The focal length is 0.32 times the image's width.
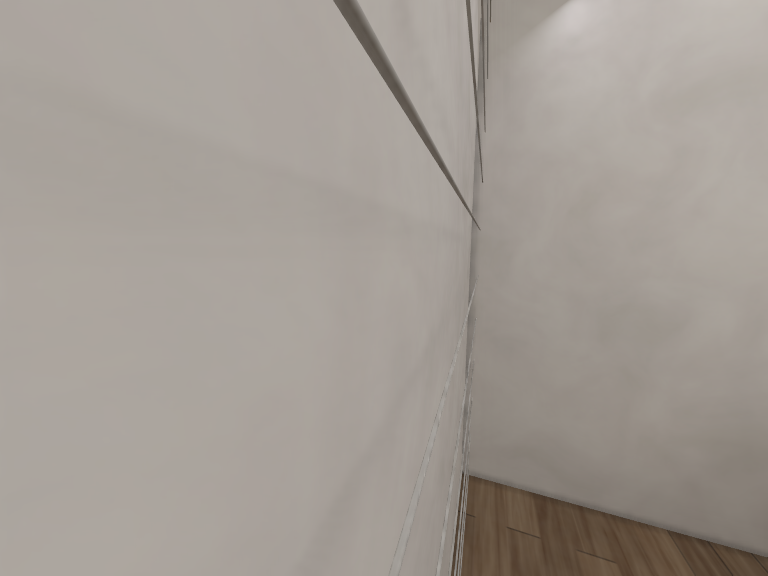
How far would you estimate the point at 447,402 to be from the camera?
0.724 metres

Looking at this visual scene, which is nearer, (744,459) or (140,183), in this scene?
(140,183)

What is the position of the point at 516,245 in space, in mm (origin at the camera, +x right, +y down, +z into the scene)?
(638, -205, 1309)

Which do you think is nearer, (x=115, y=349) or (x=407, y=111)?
(x=115, y=349)

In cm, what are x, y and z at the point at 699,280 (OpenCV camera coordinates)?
(127.3, -3.0, 109.7)

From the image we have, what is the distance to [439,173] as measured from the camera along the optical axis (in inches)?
17.44

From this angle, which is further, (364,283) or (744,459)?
(744,459)

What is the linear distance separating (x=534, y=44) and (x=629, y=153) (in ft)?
2.011

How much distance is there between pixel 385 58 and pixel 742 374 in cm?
181.7

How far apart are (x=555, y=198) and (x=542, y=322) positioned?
579 millimetres

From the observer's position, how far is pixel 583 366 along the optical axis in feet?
4.228

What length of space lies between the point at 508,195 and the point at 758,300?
1010mm

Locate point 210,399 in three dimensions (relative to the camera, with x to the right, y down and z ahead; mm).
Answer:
(-54, 35, 85)

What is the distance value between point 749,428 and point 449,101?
1.764m

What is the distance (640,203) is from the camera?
1.124 meters

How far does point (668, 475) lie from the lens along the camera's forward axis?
4.057 ft

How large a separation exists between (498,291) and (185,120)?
4.732 ft

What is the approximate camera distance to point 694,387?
45.47 inches

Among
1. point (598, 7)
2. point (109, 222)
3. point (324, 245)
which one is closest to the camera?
point (109, 222)

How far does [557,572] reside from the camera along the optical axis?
1111 millimetres

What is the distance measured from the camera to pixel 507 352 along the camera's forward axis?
1400 millimetres

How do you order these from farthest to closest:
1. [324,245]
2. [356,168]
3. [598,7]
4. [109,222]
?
1. [598,7]
2. [356,168]
3. [324,245]
4. [109,222]

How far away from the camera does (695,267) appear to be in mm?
1095
